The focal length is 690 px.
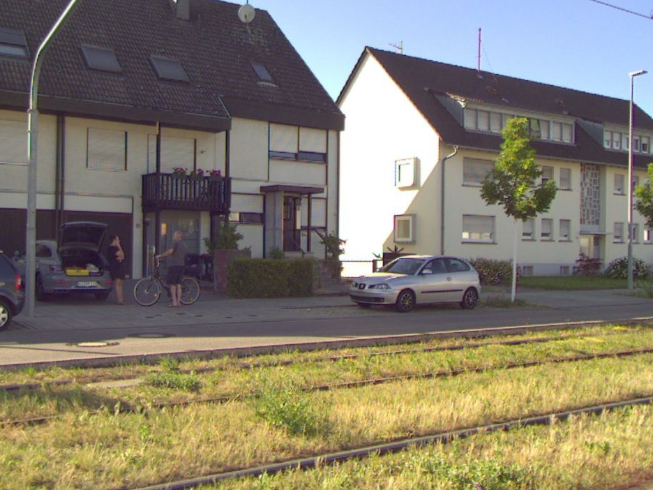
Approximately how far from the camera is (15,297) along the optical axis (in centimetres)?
1167

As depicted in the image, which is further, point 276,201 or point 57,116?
point 276,201

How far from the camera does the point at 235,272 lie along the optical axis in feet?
63.0

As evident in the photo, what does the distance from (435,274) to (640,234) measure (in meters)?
29.9

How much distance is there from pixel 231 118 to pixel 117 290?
11.0 metres

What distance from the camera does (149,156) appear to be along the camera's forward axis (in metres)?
23.9

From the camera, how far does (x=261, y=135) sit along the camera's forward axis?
2695 cm

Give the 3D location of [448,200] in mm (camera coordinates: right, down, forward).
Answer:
(5555, -2026, 33806)

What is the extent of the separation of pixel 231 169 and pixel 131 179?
4.18 meters

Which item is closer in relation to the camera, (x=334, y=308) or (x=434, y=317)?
(x=434, y=317)

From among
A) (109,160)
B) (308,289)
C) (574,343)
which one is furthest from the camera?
(109,160)

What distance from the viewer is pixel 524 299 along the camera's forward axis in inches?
844

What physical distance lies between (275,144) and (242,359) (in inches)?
768

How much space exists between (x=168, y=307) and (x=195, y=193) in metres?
9.22

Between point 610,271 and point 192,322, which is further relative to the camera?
point 610,271

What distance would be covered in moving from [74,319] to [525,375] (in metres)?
8.31

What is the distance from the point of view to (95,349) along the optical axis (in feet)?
27.2

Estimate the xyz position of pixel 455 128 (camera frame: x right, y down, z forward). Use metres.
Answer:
(5.91, -5.30, 33.89)

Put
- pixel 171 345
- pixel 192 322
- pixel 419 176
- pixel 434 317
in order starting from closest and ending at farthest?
pixel 171 345 < pixel 192 322 < pixel 434 317 < pixel 419 176

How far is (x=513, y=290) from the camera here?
24432 millimetres

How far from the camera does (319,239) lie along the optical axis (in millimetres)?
28893

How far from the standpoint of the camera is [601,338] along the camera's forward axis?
38.4ft

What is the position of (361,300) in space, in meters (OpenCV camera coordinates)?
(0.88, 1.45, 19.15)
